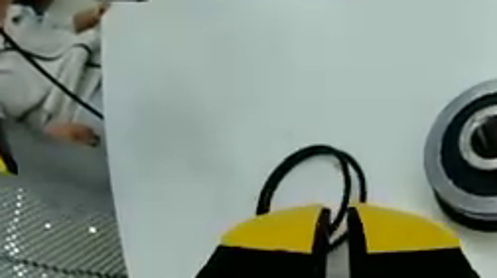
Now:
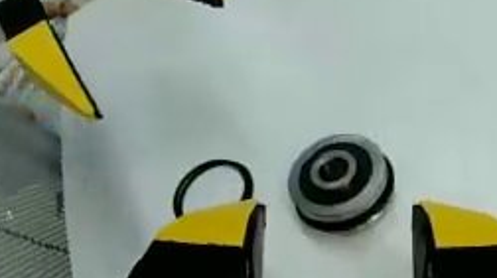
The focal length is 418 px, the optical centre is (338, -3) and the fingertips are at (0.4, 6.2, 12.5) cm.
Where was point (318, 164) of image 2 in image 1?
[468, 132]
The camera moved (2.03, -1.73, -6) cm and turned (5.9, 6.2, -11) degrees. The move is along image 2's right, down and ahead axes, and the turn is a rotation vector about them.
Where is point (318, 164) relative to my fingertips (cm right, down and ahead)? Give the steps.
In image 1: (468, 132)
Lens distortion: too large to triangulate
Depth ~ 16.3 cm
Right of the camera ~ -0.8 cm
Down from the camera ~ 6.9 cm
Offset = (right, down, depth) - fingertips = (-0.8, 6.9, 16.3) - (0.4, 6.2, 12.5) = (-1.2, 0.7, 3.8) cm
If I closed now, would that point be between the fingertips? no
